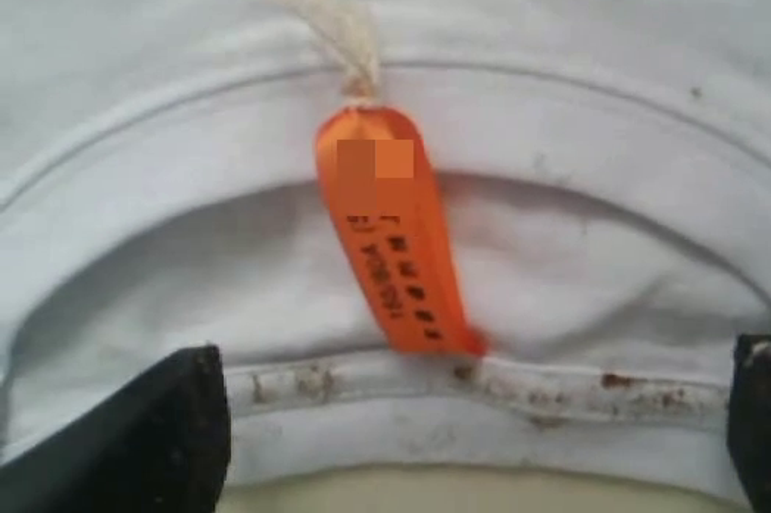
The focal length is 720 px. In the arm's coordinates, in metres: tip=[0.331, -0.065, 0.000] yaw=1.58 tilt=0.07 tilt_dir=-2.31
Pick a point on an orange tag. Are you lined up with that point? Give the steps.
Orange tag: at (390, 227)
Going straight down, the gripper lands at: (480, 361)
Error right in the image: about -0.014 m
Error up in the image: about 0.030 m
Image right, in the arm's axes = (cos(yaw), sin(yaw)) = (cos(1.58), sin(1.58)) = (-0.009, 1.000)
Image up, in the arm's axes = (-sin(yaw), cos(yaw)) = (-1.000, -0.009)
Move = error right * image right + error up * image up = -0.014 * (-0.009, 1.000) + 0.030 * (-1.000, -0.009) = (-0.030, -0.014) m
New position = tip + move = (0.331, -0.065) + (-0.030, -0.014) = (0.301, -0.079) m
Length of the move = sqrt((-0.030)^2 + (-0.014)^2) = 0.033 m
Lined up (within 0.02 m)? 0.033 >= 0.02, so no
